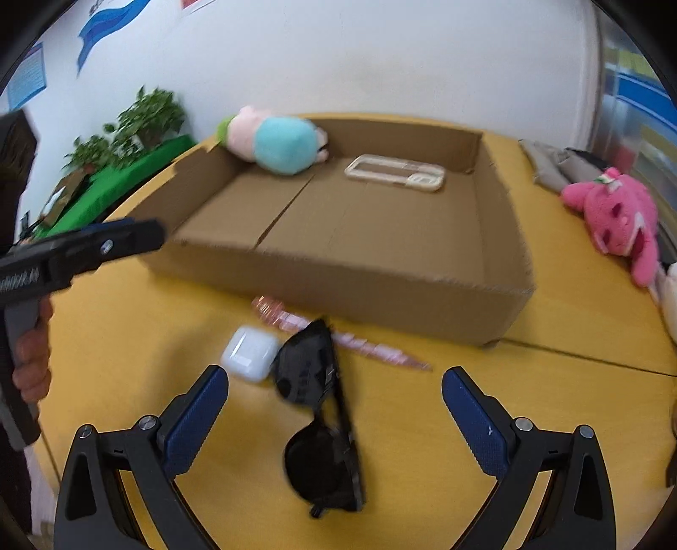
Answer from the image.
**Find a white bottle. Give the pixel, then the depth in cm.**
Not visible

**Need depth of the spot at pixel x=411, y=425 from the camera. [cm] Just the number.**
16.5

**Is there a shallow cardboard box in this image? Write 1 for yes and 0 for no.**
1

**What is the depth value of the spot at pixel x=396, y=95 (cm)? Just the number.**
64.1

